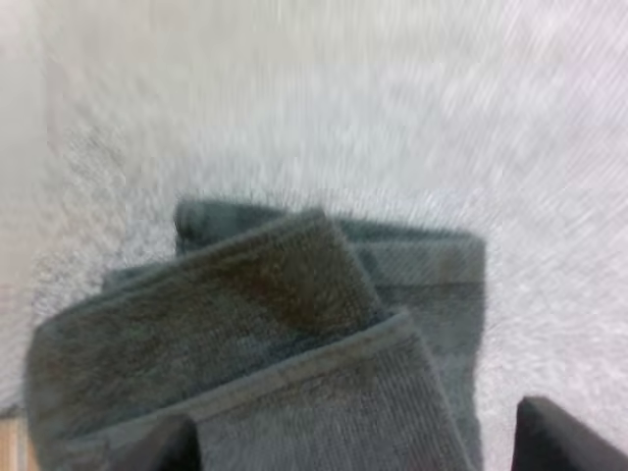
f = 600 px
[request] What distance separates the spot at (442,162) from the camera? Use inches. Return JSON.
[reply] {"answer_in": 8.1}
[request] How far does the camera sit from the spot at (184,27)? Use inches. Return JSON.
[reply] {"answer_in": 7.8}
[request] Of the two, the spot at (321,457) and the spot at (536,209), which is closest to the camera? Return JSON.
[reply] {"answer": "spot at (321,457)"}
[request] How far are the spot at (536,209) and the spot at (392,238) from each other? Use inches. Return JSON.
[reply] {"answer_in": 2.0}
[request] For the log: distance between the spot at (321,457) and the spot at (442,162)? Use inches. Return JSON.
[reply] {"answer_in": 4.1}
